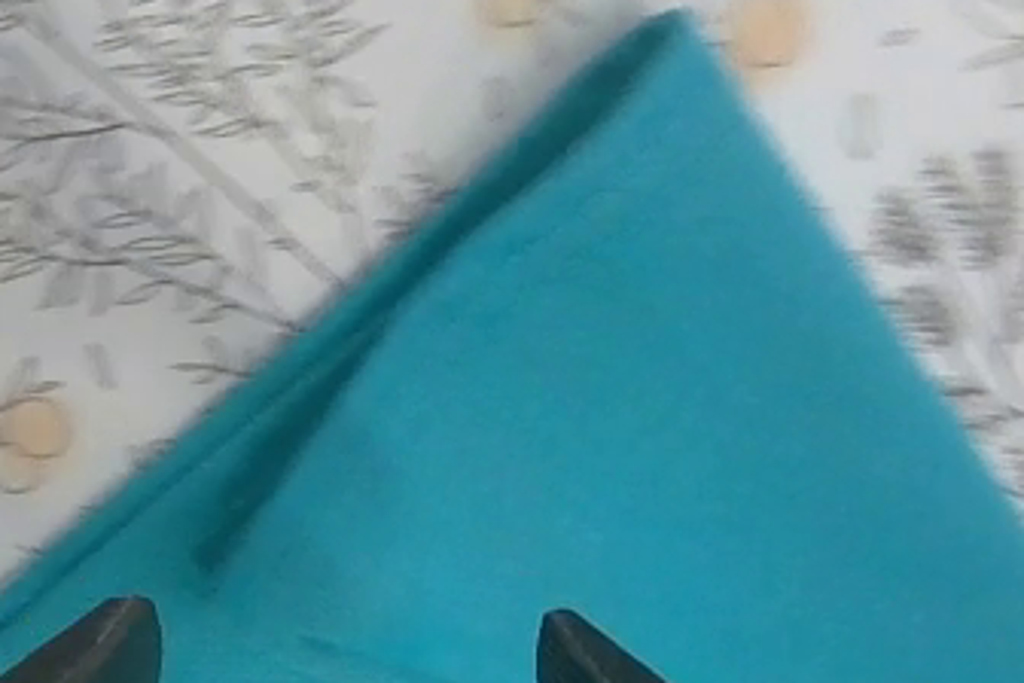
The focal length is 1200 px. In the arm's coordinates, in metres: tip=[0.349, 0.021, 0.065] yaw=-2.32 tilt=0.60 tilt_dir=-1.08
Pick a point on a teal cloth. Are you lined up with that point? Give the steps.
Teal cloth: pixel (626, 400)
Spot straight below the gripper: (273, 506)
Error right in the image ≈ 0.060 m
Error up in the image ≈ 0.016 m
Image right, in the arm's axes = (cos(yaw), sin(yaw)) = (cos(-2.32), sin(-2.32)) = (-0.681, -0.732)
Image up, in the arm's axes = (-sin(yaw), cos(yaw)) = (0.732, -0.681)
Move = error right * image right + error up * image up = 0.060 * (-0.681, -0.732) + 0.016 * (0.732, -0.681) = (-0.029, -0.055) m
Target = tip + move = (0.349, 0.021) + (-0.029, -0.055) = (0.320, -0.034) m
Distance to move = sqrt((-0.029)^2 + (-0.055)^2) = 0.062 m
Lined up (within 0.02 m)? 0.062 >= 0.02, so no
